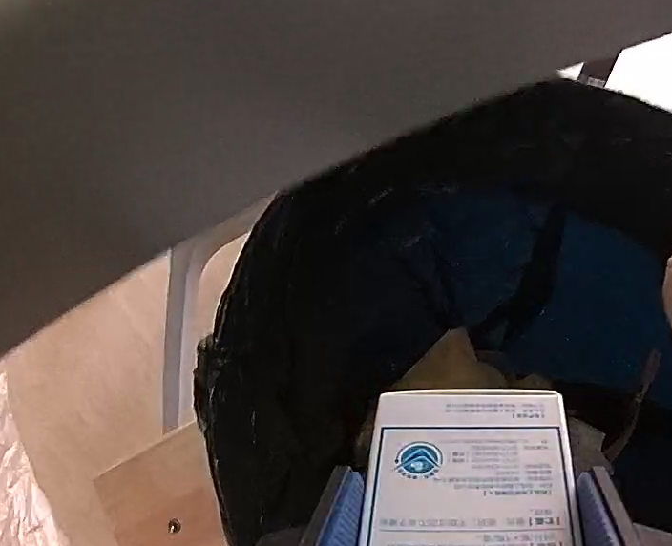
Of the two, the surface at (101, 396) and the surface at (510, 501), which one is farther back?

The surface at (101, 396) is further.

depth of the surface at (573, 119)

Looks like 18.4 centimetres.

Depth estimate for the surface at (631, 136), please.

It's roughly 17.7 centimetres from the lens.

